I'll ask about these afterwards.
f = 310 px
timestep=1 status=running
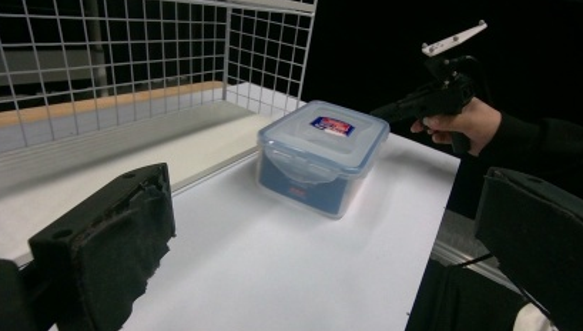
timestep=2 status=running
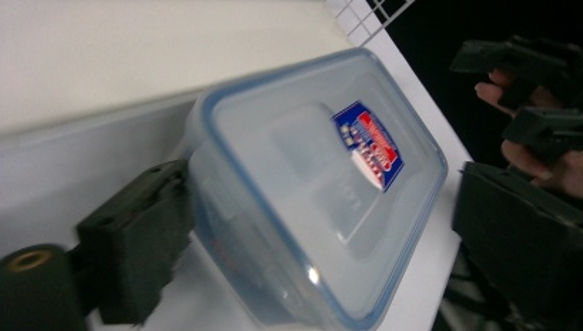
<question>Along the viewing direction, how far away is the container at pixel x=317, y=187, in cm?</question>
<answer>14.2 centimetres.</answer>
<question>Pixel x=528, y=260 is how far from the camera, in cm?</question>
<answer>7.0 centimetres.</answer>
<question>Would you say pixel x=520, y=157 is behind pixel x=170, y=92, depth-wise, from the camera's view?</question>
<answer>Yes.</answer>
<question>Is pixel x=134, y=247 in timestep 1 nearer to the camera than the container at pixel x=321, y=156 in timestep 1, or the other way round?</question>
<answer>Pixel x=134, y=247 in timestep 1.</answer>
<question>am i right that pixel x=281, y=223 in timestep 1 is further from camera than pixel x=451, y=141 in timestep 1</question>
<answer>No.</answer>
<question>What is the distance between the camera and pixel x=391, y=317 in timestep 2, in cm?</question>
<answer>23.5 centimetres.</answer>
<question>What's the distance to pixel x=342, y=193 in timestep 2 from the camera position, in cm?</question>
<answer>15.1 centimetres.</answer>
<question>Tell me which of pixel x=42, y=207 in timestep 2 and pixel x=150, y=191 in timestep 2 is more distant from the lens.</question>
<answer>Pixel x=42, y=207 in timestep 2.</answer>
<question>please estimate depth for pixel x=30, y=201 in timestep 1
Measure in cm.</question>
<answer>26.7 centimetres.</answer>
